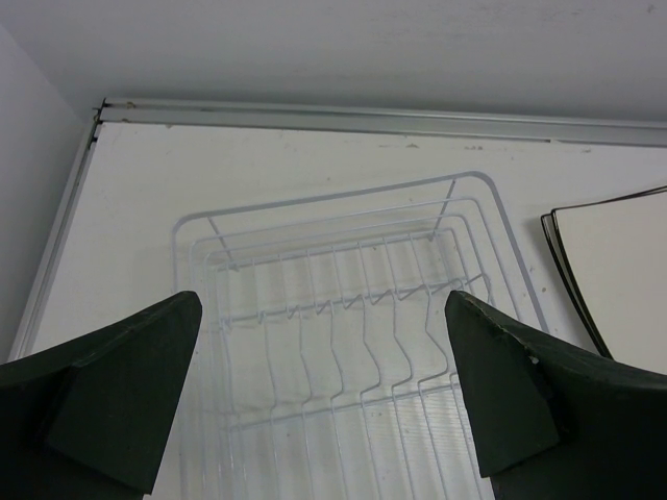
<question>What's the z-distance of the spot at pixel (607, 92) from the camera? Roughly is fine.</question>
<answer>roughly 54 centimeters</answer>
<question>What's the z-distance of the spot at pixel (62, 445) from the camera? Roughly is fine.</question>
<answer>roughly 8 centimeters</answer>
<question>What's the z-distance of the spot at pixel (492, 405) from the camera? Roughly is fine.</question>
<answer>roughly 11 centimeters</answer>
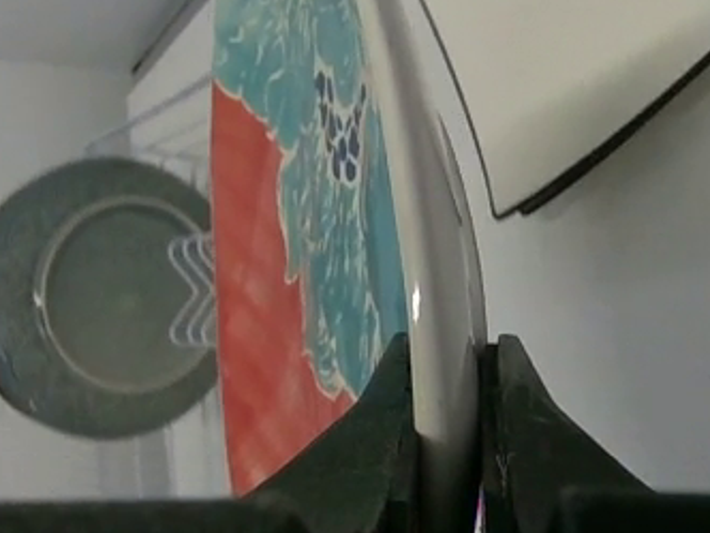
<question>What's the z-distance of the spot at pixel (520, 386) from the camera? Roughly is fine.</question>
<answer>roughly 11 centimeters</answer>
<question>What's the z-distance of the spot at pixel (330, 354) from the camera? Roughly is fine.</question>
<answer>roughly 23 centimeters</answer>
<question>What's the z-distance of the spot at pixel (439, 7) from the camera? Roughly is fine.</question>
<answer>roughly 47 centimeters</answer>
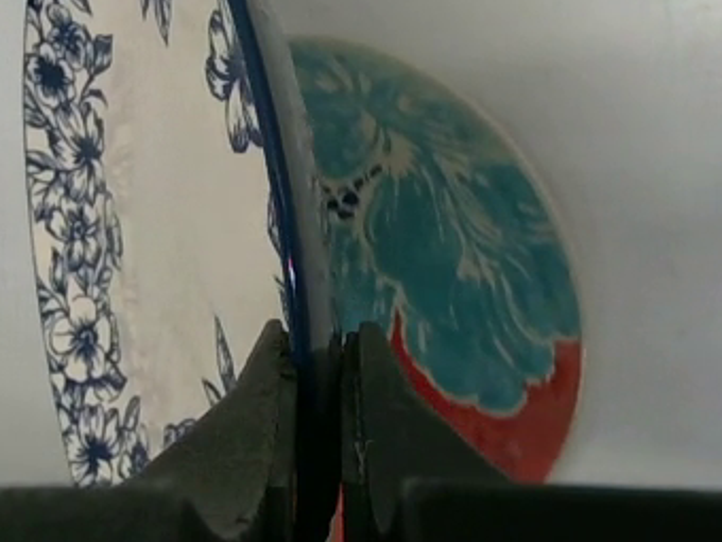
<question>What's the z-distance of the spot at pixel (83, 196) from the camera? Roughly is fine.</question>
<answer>roughly 25 centimeters</answer>
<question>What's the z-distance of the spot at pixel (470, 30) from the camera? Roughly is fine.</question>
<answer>roughly 29 centimeters</answer>
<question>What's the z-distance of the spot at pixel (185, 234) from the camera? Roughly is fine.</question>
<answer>roughly 21 centimeters</answer>
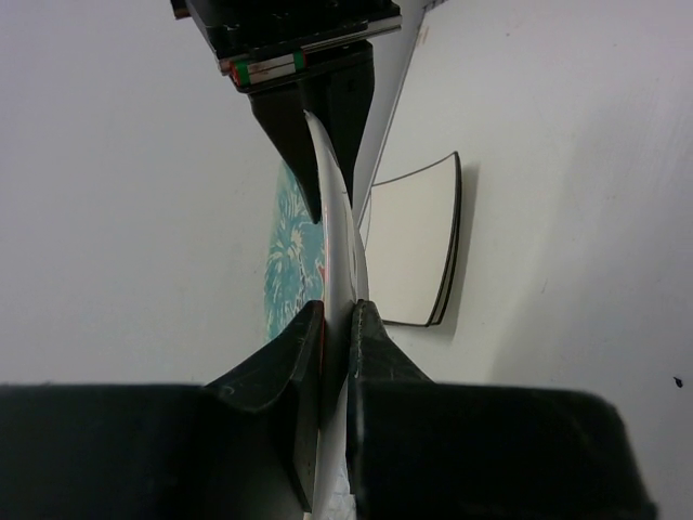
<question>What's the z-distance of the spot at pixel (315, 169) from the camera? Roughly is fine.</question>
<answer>roughly 21 centimeters</answer>
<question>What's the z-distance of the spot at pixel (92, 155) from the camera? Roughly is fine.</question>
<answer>roughly 66 centimeters</answer>
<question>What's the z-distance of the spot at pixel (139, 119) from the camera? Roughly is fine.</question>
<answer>roughly 68 centimeters</answer>
